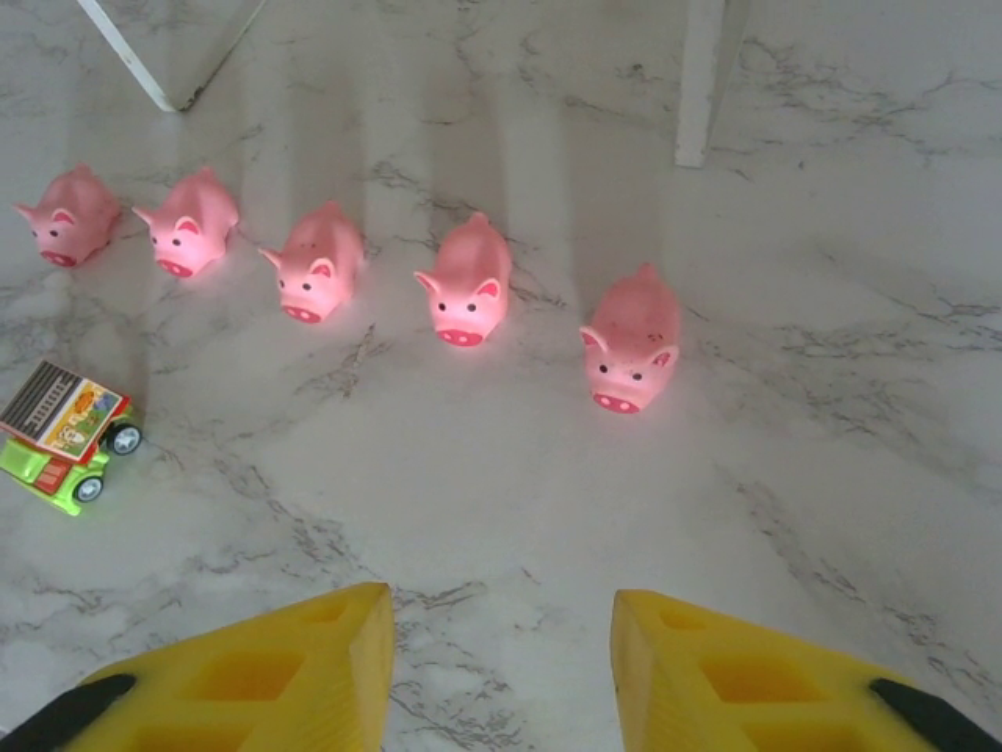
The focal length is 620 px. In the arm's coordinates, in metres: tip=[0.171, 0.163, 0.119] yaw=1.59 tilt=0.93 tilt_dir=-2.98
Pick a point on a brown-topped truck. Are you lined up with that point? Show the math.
Brown-topped truck: pixel (63, 436)
Where the gripper would land if lowered vertically: (572, 661)
Gap right in the image ≈ -0.180 m
Gap up in the image ≈ 0.073 m
Image right, in the arm's axes = (cos(yaw), sin(yaw)) = (cos(1.59), sin(1.59)) = (-0.019, 1.000)
Image up, in the arm's axes = (-sin(yaw), cos(yaw)) = (-1.000, -0.019)
Move = gap right × image right + gap up × image up = -0.180 × (-0.019, 1.000) + 0.073 × (-1.000, -0.019) = (-0.070, -0.181) m
Target = tip + move = (0.171, 0.163) + (-0.070, -0.181) = (0.101, -0.018) m
Length of the move = √((-0.070)² + (-0.181)²) = 0.194 m
Lined up (within 0.02 m)? 0.194 ≥ 0.02, so no
